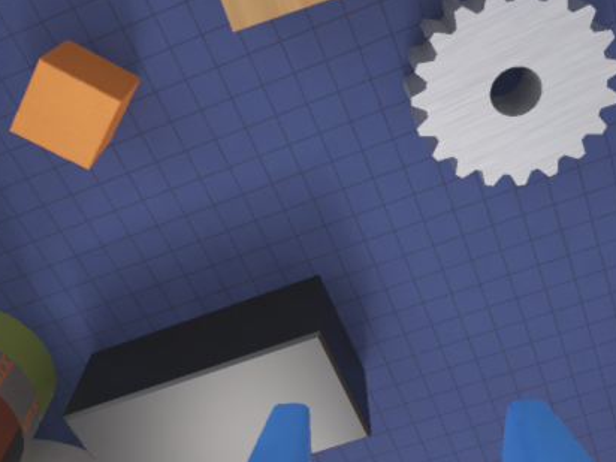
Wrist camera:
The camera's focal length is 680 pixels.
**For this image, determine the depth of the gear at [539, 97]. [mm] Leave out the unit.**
167

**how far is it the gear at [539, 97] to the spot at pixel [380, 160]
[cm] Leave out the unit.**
4.7

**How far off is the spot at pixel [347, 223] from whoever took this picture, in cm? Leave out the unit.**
20.3

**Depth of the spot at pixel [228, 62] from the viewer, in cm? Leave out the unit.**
18.0

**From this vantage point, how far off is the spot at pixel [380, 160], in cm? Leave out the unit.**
19.3

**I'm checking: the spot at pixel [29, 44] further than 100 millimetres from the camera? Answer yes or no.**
Yes.

